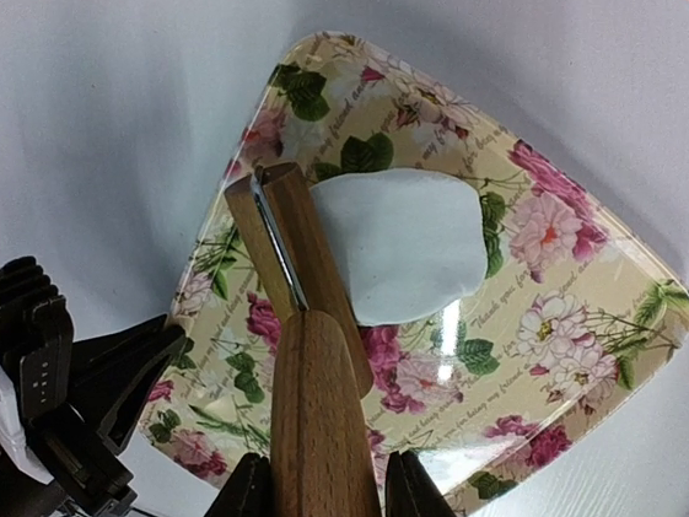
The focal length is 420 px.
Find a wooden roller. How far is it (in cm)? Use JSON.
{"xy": [286, 192], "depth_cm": 14.5}
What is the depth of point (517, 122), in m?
0.150
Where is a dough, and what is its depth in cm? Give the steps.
Position in the image: (400, 226)
Endpoints: (387, 171), (434, 312)
Span in the image = √((434 - 387)² + (312 - 171)²) = 149 px
Physical span ≈ 6.1 cm
Depth = focal length · physical span / span in the image = 420 · 6.1 / 149 = 17.2 cm
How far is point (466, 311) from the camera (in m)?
0.183
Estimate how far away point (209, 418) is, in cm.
26.0
